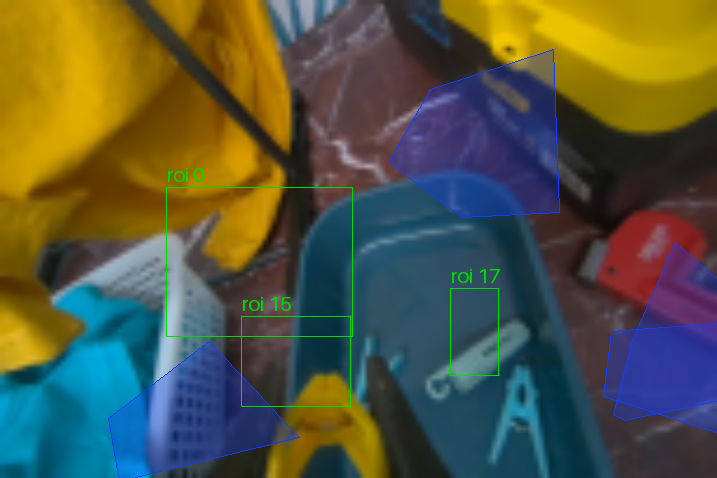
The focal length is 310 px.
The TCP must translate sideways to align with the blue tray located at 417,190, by 71mm to the right.
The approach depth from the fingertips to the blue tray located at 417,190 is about 160mm.
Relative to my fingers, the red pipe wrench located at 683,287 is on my right.
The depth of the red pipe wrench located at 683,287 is 176mm.
